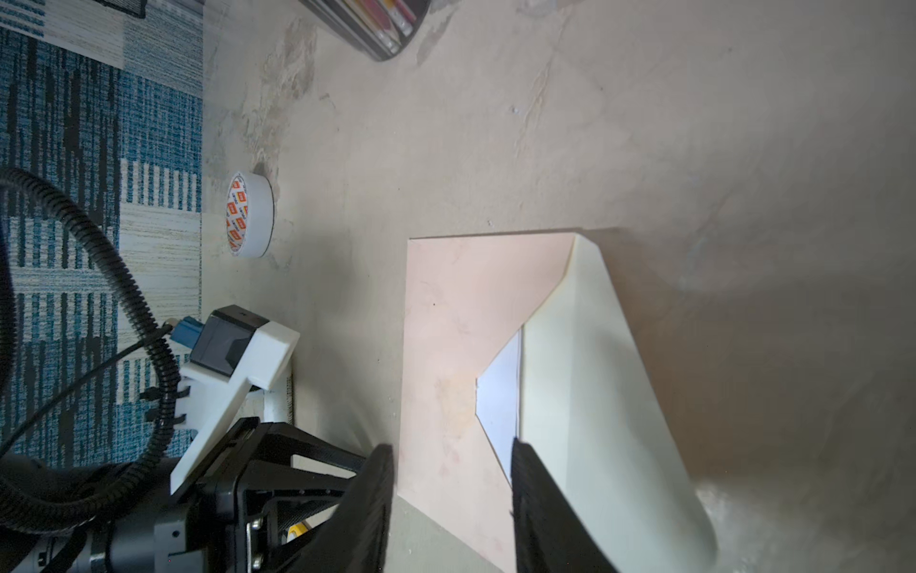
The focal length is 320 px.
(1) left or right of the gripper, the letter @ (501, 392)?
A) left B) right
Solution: B)
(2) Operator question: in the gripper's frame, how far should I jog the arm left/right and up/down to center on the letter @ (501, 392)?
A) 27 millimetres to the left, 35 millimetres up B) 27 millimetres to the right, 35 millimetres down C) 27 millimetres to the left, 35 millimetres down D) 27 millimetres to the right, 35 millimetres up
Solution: B)
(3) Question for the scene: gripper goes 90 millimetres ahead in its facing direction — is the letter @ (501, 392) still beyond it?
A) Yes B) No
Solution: B)
